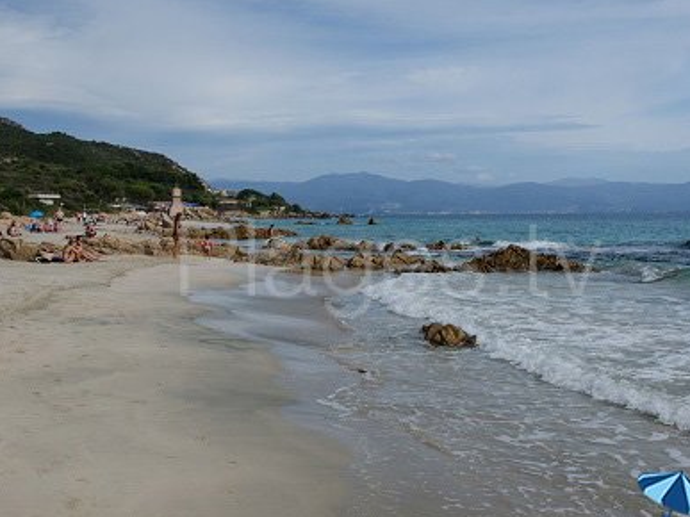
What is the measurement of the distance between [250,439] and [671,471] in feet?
11.5

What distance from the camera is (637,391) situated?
27.4 ft

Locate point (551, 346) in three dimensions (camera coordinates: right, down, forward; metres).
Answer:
(3.27, 1.39, 11.42)

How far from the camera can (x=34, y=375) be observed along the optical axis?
24.8ft

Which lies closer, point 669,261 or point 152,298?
point 152,298

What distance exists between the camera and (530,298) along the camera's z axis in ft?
60.7

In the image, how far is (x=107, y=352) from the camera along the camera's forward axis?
30.3 feet

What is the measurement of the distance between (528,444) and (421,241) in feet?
150

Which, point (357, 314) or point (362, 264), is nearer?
point (357, 314)

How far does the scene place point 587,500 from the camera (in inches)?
210

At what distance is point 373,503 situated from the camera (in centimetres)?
511

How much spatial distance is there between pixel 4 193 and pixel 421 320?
1905 inches

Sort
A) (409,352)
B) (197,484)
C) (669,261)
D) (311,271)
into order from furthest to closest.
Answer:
(669,261) > (311,271) > (409,352) > (197,484)

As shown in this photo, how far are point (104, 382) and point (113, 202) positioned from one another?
70911 millimetres

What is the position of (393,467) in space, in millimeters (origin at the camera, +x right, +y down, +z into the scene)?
(391, 1707, 5925)

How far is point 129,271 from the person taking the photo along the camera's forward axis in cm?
2048

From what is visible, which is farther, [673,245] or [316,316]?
[673,245]

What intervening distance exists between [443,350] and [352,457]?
566 cm

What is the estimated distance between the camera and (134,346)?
9.85 m

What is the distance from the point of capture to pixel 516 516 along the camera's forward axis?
500 cm

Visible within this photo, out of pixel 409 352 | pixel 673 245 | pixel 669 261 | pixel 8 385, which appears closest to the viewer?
pixel 8 385

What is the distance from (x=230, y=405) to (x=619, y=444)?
3.78m

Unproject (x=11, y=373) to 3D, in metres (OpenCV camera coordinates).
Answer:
(-3.51, 1.21, 7.51)
